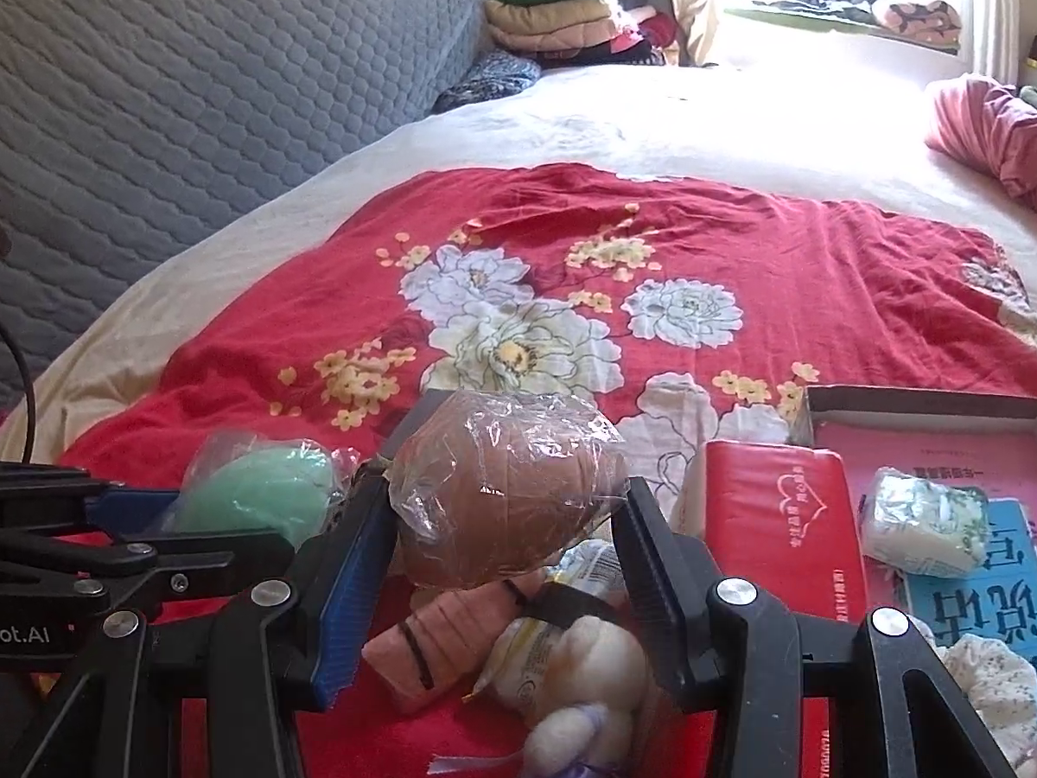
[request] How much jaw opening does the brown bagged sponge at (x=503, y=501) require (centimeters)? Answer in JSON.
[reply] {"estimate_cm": 4.8}
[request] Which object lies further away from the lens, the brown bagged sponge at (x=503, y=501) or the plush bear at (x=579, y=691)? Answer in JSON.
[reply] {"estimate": "plush bear"}
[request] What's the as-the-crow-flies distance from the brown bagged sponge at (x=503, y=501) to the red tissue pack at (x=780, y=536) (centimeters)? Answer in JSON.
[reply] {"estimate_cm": 13.0}
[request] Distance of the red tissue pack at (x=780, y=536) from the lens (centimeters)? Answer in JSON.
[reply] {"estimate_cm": 16.9}
